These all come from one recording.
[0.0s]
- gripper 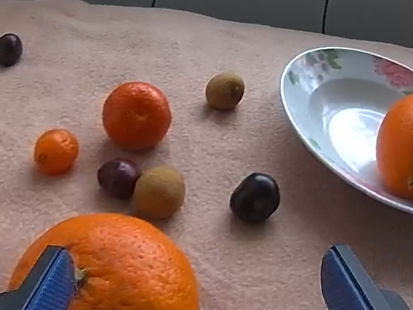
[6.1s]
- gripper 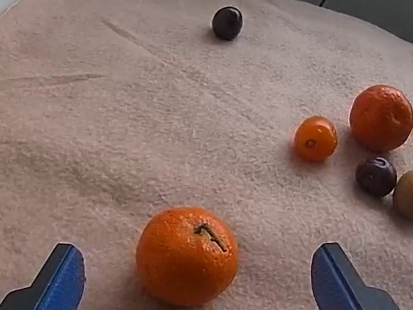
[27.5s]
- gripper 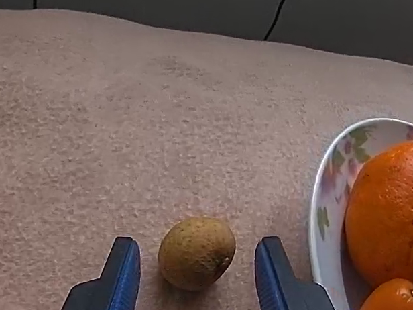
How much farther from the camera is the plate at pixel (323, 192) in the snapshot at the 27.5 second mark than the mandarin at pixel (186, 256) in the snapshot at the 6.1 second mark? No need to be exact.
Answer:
27 mm
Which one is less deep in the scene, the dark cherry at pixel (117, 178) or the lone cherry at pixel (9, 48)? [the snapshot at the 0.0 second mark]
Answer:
the dark cherry
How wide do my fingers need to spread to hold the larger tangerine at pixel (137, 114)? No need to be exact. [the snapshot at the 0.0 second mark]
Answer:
42 mm
